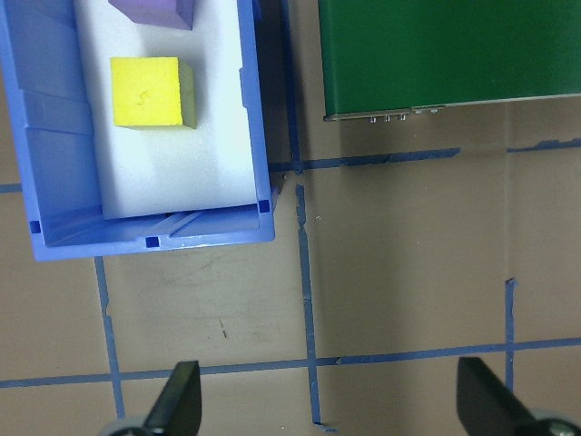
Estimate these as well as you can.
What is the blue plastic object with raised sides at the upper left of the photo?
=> It is a storage bin.
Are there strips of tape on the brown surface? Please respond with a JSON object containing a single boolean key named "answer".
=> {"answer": true}
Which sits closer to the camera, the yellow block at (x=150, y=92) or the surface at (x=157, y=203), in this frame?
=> the yellow block at (x=150, y=92)
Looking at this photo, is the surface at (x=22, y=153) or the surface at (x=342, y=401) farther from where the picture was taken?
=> the surface at (x=342, y=401)
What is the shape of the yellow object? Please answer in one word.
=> Cube
